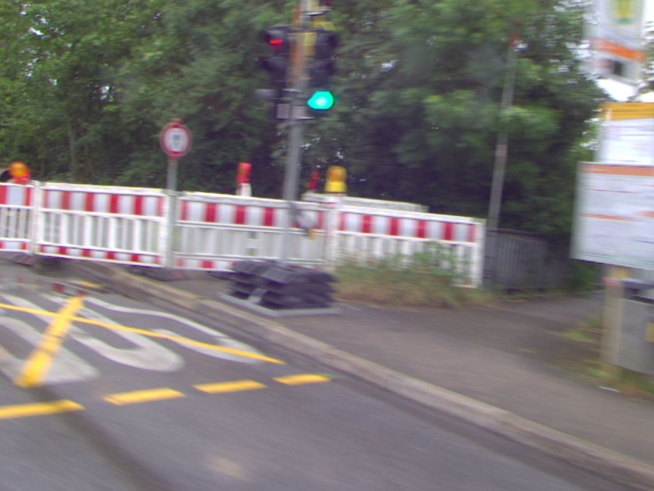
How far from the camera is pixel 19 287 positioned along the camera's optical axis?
8139mm

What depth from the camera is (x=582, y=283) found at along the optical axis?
12526 millimetres

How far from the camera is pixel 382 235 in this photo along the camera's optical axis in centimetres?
982

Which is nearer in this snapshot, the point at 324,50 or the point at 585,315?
the point at 324,50

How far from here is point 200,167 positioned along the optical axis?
15.5 m

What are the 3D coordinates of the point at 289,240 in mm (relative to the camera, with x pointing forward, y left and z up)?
(7836, 427, 64)

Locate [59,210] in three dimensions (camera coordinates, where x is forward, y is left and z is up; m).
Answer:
(9.54, 3.66, 0.46)

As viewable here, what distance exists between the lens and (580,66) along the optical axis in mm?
11180

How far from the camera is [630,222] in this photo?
5.79 metres

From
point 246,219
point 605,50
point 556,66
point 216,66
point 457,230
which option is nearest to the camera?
point 605,50

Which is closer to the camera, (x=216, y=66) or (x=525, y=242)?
(x=525, y=242)

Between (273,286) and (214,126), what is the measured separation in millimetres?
8747

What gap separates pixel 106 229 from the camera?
971cm

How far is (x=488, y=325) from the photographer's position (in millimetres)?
8267

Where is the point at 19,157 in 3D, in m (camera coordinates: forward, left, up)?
(24.89, 11.07, 3.06)

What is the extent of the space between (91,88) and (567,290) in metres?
13.0

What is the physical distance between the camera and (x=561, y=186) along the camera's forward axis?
41.4ft

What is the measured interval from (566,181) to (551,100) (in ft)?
6.23

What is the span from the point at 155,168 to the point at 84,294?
7270mm

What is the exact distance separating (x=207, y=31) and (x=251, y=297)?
8196mm

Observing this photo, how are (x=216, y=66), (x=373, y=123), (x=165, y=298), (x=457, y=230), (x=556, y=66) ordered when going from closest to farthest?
(x=165, y=298) → (x=457, y=230) → (x=556, y=66) → (x=373, y=123) → (x=216, y=66)

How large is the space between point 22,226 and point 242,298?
24.7 feet

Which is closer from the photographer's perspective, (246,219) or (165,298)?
(165,298)
